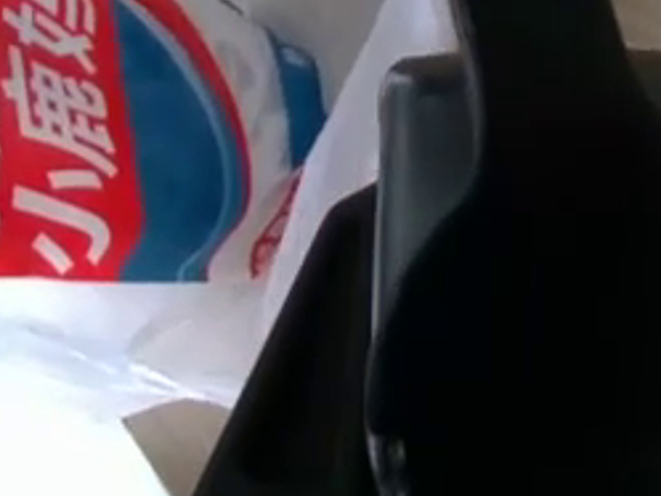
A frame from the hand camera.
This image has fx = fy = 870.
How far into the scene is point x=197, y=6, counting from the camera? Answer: 309 millimeters.
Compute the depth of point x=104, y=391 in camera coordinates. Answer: 291 millimeters.
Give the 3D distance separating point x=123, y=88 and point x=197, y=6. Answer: 47 millimeters.
